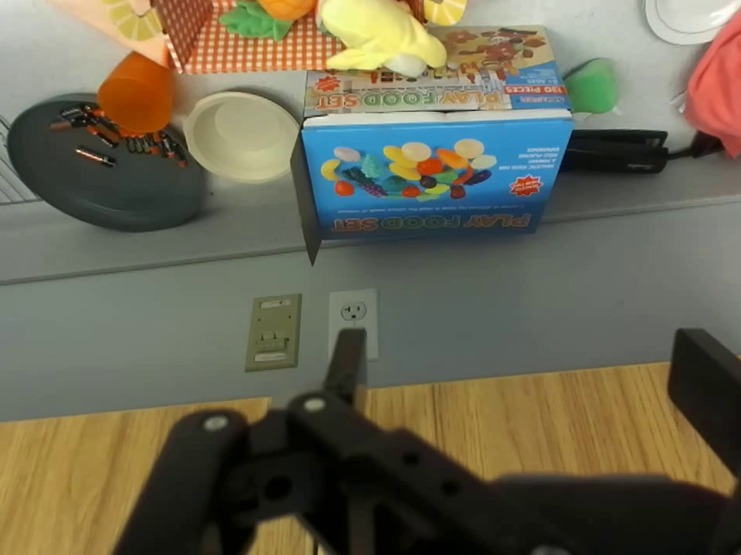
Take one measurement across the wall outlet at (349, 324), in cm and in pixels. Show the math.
Physical size ≈ 6.5 cm
Edges: (329, 324), (377, 324)
Size in the image = 377 - 329 = 48 px
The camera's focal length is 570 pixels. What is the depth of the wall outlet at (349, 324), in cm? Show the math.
Distance = focal length × physical size / size in the image = 570 × 6.5 / 48 = 77.2 cm
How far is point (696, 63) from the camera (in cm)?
72.0
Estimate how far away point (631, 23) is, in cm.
67.4
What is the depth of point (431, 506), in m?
0.082
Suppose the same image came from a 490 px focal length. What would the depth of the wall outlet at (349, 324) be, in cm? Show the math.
Distance = focal length × physical size / size in the image = 490 × 6.5 / 48 = 66.4 cm
